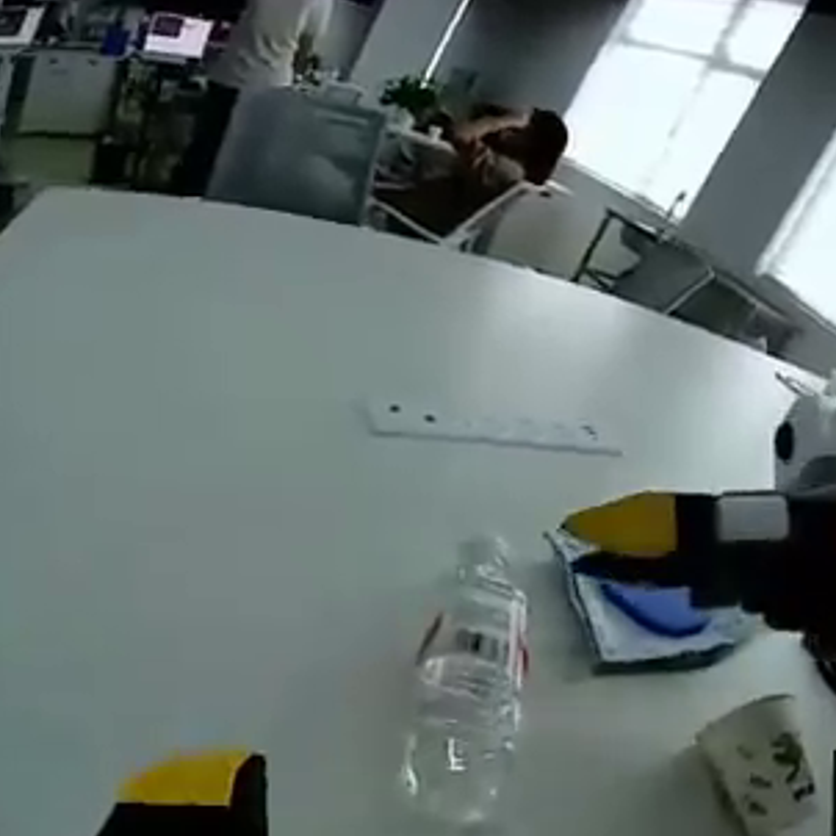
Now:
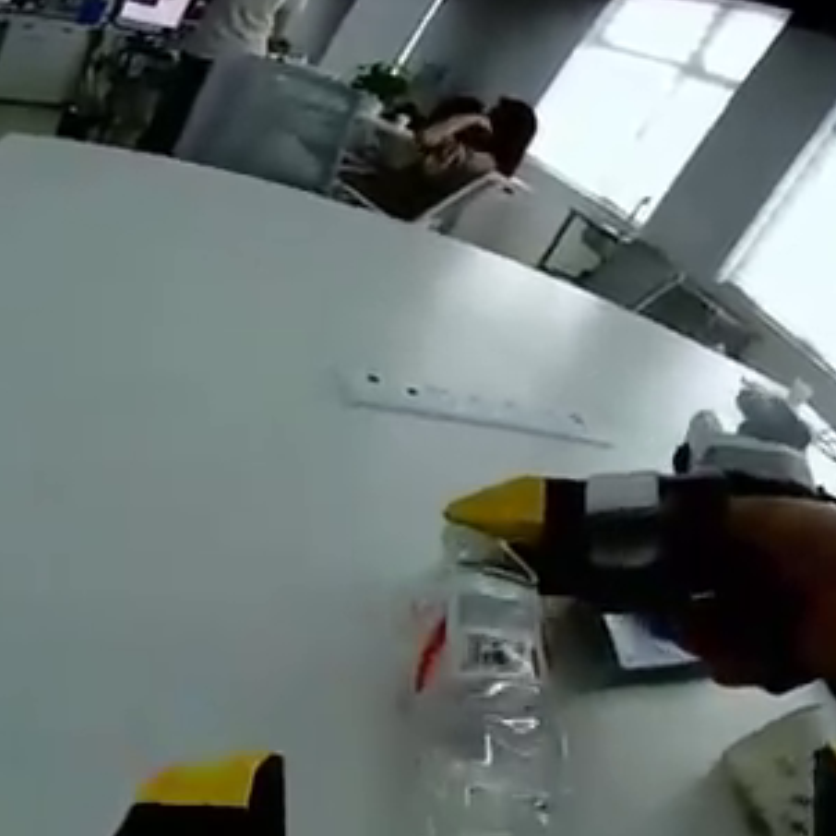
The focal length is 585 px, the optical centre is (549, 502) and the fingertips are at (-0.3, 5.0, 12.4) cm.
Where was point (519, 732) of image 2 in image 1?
[497, 720]
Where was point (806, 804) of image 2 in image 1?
[765, 787]
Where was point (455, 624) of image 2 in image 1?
[446, 628]
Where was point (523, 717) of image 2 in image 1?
[501, 707]
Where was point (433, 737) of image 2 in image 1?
[423, 728]
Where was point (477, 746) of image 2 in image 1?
[461, 735]
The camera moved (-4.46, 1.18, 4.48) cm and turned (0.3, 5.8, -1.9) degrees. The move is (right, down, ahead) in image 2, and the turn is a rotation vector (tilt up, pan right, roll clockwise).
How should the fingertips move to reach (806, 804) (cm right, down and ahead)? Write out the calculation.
Match in image 1: (765, 787)
Lens distortion: too large to triangulate
Estimated depth ~ 26.0 cm
Right of the camera ~ 13.7 cm
Down from the camera ~ 16.1 cm
Offset = (right, down, depth) - fingertips = (13.7, 16.1, 26.0) - (-0.3, 5.0, 12.4) = (14.0, 11.1, 13.6) cm
If I closed now, would that point be between the fingertips? no
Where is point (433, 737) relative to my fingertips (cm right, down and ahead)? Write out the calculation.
Match in image 1: (423, 728)
Lens distortion: significant, but it mostly cancels in the depth
Corrected for the turn = (423, 728) rotated by (-0.3, -5.8, 1.9) degrees = (351, 733)
Parallax in x = 351 - 433 = -82 px
Pixels from centre = 351 - 549 = -198 px
Depth = (focal length * move right - pixels from centre * move ahead) / parallax = (585 * (-4.46) - (-198) * 4.48) / (-82) = (-2609.1 - (-887.04)) / (-82) = -1722.06 / (-82) = 21.0 cm
Right of the camera ~ -4.5 cm
Down from the camera ~ 9.1 cm
Offset = (right, down, depth) - fingertips = (-4.5, 9.1, 21.0) - (-0.3, 5.0, 12.4) = (-4.2, 4.1, 8.6) cm
If I closed now, would that point be between the fingertips? no
